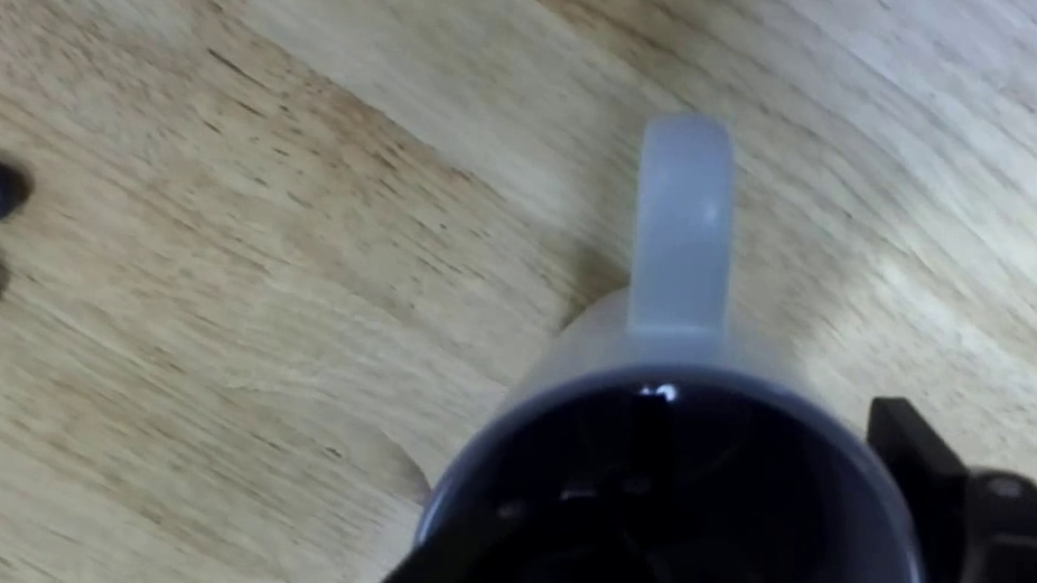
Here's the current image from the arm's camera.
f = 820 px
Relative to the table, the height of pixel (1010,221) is 0.0 inches.
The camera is 9.7 inches above the table.
